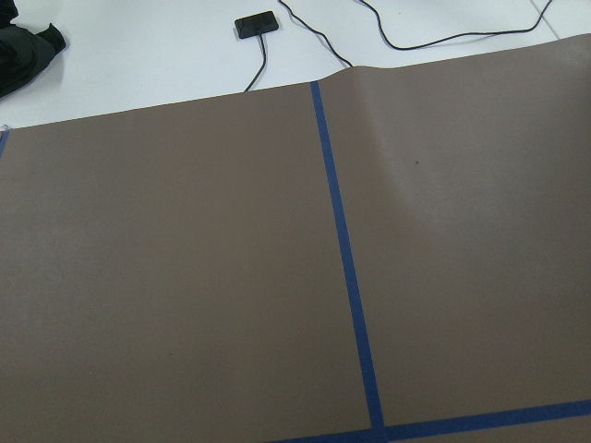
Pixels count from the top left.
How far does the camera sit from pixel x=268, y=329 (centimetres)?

37.4 centimetres

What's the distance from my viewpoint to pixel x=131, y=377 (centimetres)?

36.6 centimetres

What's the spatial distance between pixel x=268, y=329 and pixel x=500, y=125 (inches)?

12.9 inches

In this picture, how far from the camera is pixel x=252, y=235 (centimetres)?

42.7 centimetres

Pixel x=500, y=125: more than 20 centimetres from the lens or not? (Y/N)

Y

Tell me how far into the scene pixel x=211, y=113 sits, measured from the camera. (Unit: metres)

0.525 metres

